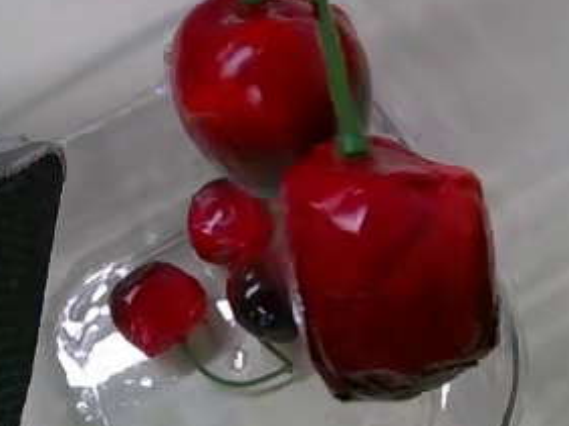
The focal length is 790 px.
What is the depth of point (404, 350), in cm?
8.6
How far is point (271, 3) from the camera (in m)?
0.10
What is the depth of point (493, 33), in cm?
31.5
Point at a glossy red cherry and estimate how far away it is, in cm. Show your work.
Pixel: (160, 301)
Opposite edges: (125, 337), (186, 275)
Size in pixels = sqrt((186 - 125)^2 + (337 - 275)^2) = 87 px
Real size: about 2.8 cm
Depth = focal length * real size / size in pixels = 790 * 2.8 / 87 = 25.4 cm
